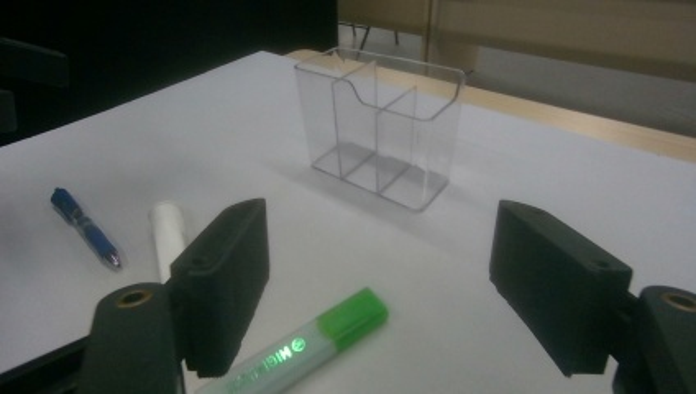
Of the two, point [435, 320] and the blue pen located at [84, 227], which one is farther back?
the blue pen located at [84, 227]
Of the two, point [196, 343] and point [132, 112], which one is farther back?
point [132, 112]
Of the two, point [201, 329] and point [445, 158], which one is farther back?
point [445, 158]
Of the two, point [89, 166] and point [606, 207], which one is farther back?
point [89, 166]
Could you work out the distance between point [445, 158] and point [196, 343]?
approx. 26.2 cm
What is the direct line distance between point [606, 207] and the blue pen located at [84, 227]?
approx. 43.3 cm
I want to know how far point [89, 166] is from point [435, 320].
approx. 38.8 cm
